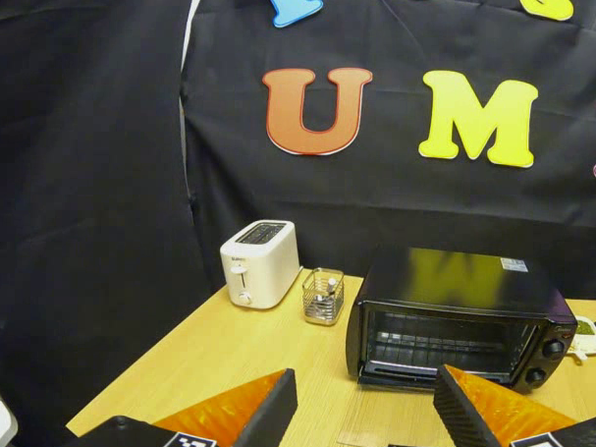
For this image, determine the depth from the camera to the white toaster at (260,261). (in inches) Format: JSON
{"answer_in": 25.0}
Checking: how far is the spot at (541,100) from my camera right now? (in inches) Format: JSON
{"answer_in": 24.8}
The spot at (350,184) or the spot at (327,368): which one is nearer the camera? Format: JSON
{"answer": "spot at (327,368)"}
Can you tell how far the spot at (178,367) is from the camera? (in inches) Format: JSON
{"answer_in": 19.3}
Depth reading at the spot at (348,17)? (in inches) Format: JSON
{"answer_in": 28.9}
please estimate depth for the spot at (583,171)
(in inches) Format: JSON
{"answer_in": 23.9}
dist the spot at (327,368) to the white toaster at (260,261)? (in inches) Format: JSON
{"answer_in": 10.7}
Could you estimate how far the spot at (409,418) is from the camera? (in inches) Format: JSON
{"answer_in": 14.5}
